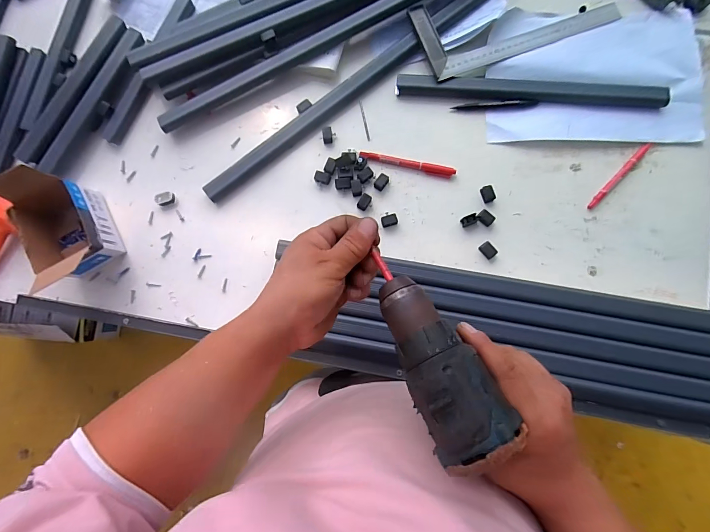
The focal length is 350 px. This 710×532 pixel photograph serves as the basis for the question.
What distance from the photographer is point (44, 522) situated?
21.8 cm

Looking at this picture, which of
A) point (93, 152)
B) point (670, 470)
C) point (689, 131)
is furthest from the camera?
point (670, 470)

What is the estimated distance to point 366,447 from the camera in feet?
0.933

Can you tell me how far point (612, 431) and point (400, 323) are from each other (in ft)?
4.981

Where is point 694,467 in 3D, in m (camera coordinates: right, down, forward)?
(1.130, 0.672, 1.184)

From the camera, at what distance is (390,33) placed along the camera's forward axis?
522 mm

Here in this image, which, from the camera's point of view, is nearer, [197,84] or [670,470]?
[197,84]

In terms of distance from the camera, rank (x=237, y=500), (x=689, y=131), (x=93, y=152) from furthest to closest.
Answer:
(x=93, y=152) → (x=689, y=131) → (x=237, y=500)

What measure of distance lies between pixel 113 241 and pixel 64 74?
0.275 m

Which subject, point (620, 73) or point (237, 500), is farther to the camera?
point (620, 73)

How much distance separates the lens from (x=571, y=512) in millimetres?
260

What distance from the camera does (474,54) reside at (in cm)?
50.4

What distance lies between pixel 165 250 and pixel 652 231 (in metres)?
0.686

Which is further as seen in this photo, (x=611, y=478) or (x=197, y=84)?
(x=611, y=478)

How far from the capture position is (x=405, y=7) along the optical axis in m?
0.507

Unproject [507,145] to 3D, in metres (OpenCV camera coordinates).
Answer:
(0.220, -0.175, 0.506)

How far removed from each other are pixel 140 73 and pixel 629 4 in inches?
28.28

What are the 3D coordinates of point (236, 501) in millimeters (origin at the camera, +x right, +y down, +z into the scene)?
(-80, 158, 237)

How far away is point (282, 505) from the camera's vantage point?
23.1 centimetres

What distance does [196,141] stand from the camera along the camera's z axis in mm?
532

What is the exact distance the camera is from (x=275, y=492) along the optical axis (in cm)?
24.3

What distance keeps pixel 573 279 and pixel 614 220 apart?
9.9 centimetres

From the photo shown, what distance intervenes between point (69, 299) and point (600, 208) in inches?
30.18
